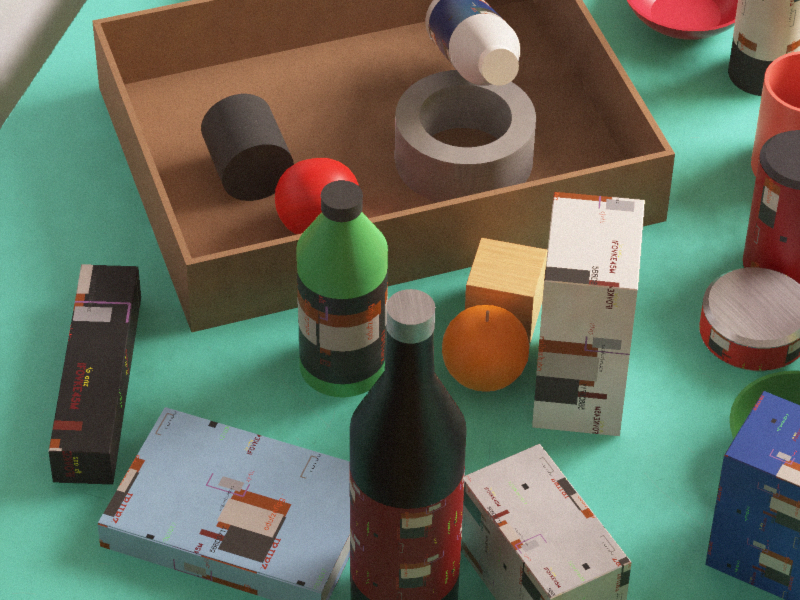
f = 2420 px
measured depth of the surface at (482, 190) - 6.4 feet
measured depth of the surface at (366, 274) - 5.7 feet
measured depth of the bottle @ (342, 295) - 5.8 feet
measured depth of the surface at (797, 40) - 6.7 feet
measured depth of the book @ (233, 509) - 5.7 feet
measured depth of the surface at (331, 4) - 6.8 feet
the surface at (247, 229) camera depth - 6.4 feet
